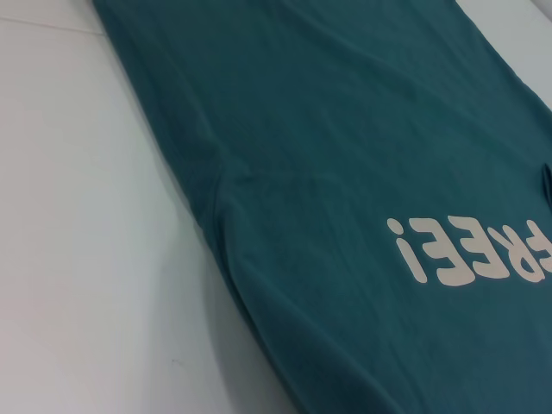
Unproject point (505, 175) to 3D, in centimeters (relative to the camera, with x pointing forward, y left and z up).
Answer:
(47.1, -20.9, 3.1)

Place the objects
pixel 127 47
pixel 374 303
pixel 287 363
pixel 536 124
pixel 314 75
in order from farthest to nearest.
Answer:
pixel 536 124
pixel 314 75
pixel 127 47
pixel 374 303
pixel 287 363

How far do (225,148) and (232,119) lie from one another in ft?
0.104

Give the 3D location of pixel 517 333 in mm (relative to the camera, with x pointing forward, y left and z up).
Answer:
(338, -157, -79)

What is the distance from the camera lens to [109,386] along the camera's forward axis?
0.212m

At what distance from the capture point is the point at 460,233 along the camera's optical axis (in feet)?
1.256

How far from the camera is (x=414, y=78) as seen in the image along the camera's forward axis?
52.0 centimetres

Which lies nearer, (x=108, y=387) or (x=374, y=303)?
(x=108, y=387)

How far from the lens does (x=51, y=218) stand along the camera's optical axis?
0.248 m

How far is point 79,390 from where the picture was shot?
0.679 ft

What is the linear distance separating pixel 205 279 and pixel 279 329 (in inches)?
1.76

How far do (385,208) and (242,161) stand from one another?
10.7cm

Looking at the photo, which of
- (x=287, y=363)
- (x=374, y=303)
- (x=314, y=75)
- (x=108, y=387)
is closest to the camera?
(x=108, y=387)

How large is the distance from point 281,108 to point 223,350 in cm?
20.1

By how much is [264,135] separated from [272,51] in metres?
0.111

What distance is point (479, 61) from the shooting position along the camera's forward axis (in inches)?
24.73

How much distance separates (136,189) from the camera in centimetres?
28.1

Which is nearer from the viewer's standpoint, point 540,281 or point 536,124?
point 540,281

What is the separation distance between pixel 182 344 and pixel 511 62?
62.1 centimetres

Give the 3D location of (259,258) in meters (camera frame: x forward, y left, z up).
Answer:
(0.281, 0.006, -0.026)

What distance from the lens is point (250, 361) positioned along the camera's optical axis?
9.72 inches

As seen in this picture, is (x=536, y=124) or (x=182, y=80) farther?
(x=536, y=124)

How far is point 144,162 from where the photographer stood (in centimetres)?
29.6
